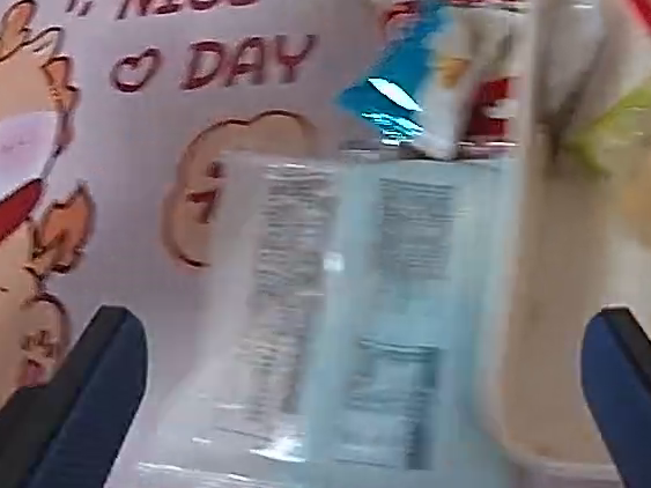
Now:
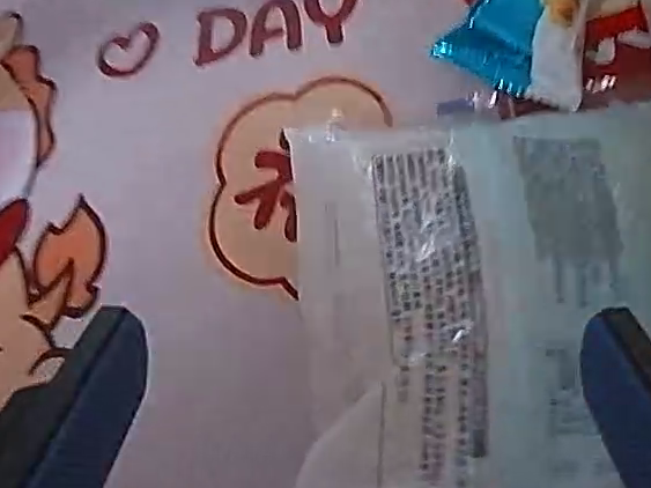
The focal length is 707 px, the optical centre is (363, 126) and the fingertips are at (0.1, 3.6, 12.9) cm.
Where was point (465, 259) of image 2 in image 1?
[315, 266]
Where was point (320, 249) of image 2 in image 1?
[223, 245]
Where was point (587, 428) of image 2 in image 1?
[378, 408]
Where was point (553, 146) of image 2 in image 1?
[415, 188]
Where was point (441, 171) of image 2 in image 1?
[319, 197]
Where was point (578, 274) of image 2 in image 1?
[402, 291]
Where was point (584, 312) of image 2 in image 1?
[402, 320]
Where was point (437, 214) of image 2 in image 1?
[306, 230]
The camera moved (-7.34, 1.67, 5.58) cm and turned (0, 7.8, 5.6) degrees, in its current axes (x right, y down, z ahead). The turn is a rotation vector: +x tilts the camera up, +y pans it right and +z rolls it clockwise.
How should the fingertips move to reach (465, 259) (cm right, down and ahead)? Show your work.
In image 1: (315, 266)
Lens distortion: small
Corrected for the turn = (315, 266) rotated by (0, -7.8, -5.6) degrees = (231, 277)
Shift in x = 231 - 465 = -234 px
Pixels from centre = 231 - 363 = -132 px
Depth = (focal length * move right - pixels from centre * move ahead) / shift = (707 * (-7.34) - (-132) * 5.58) / (-234) = (-5189.38 - (-736.56)) / (-234) = -4452.82 / (-234) = 19.0 cm
Right of the camera = (x - centre x) * depth / focal length = (465 - 363) * 19.0 / 707 = 2.7 cm
Down from the camera = (y - centre y) * depth / focal length = (259 - 126) * 19.0 / 707 = 3.6 cm
Offset = (right, down, depth) - fingertips = (2.7, 3.6, 19.0) - (0.1, 3.6, 12.9) = (2.6, 0.0, 6.1) cm
Between the fingers? no
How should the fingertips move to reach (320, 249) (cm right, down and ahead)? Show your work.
In image 1: (223, 245)
Lens distortion: small
Corrected for the turn = (223, 245) rotated by (0, -7.8, -5.6) degrees = (133, 268)
Shift in x = 133 - 320 = -187 px
Pixels from centre = 133 - 363 = -230 px
Depth = (focal length * move right - pixels from centre * move ahead) / shift = (707 * (-7.34) - (-230) * 5.58) / (-187) = (-5189.38 - (-1283.4)) / (-187) = -3905.98 / (-187) = 20.9 cm
Right of the camera = (x - centre x) * depth / focal length = (320 - 363) * 20.9 / 707 = -1.3 cm
Down from the camera = (y - centre y) * depth / focal length = (249 - 126) * 20.9 / 707 = 3.6 cm
Offset = (right, down, depth) - fingertips = (-1.3, 3.6, 20.9) - (0.1, 3.6, 12.9) = (-1.4, 0.0, 8.0) cm
Between the fingers? no
